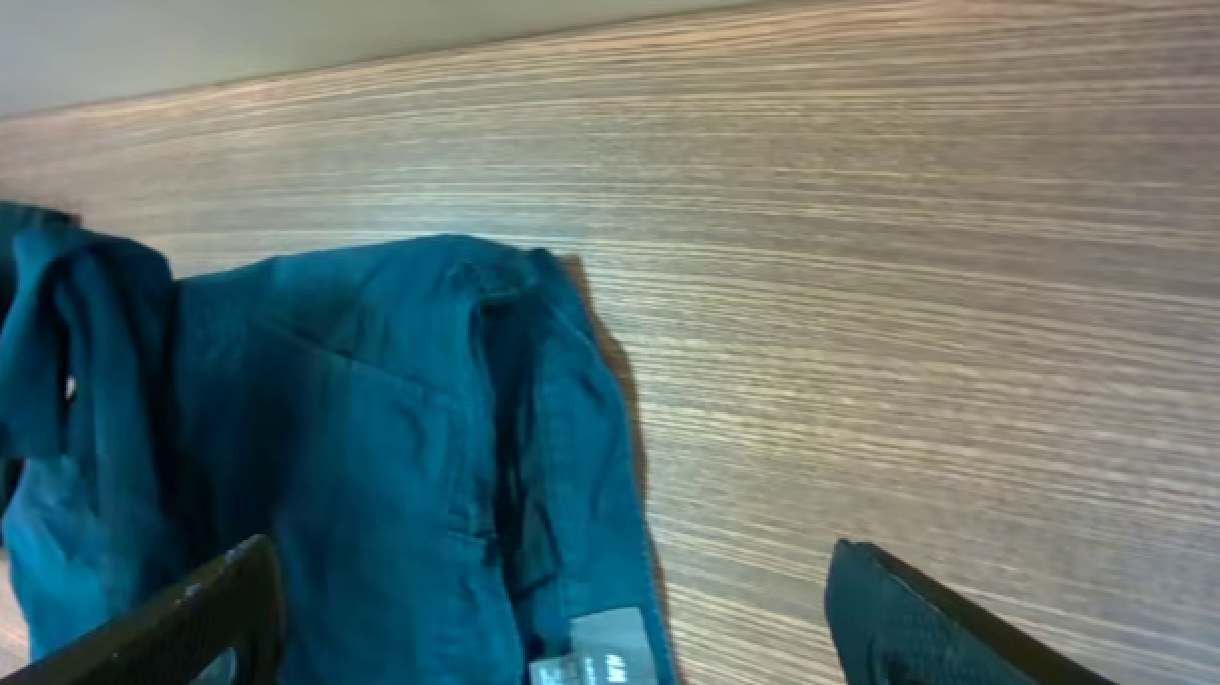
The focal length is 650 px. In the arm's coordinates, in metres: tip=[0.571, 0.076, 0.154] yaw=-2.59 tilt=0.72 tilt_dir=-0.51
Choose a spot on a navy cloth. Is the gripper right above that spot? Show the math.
Navy cloth: at (350, 400)
Going straight down, the gripper lands at: (743, 500)
Offset right in the image ≈ -0.182 m
Offset up in the image ≈ 0.040 m
Image right, in the arm's axes = (cos(yaw), sin(yaw)) = (cos(-2.59), sin(-2.59)) = (-0.852, -0.524)
Image up, in the arm's axes = (-sin(yaw), cos(yaw)) = (0.524, -0.852)
Move = offset right × image right + offset up × image up = -0.182 × (-0.852, -0.524) + 0.040 × (0.524, -0.852) = (0.176, 0.061) m
New position = tip + move = (0.571, 0.076) + (0.176, 0.061) = (0.747, 0.137) m
Distance to move = √(0.176² + 0.061²) = 0.186 m
Lined up (within 0.02 m)? 0.186 ≥ 0.02, so no
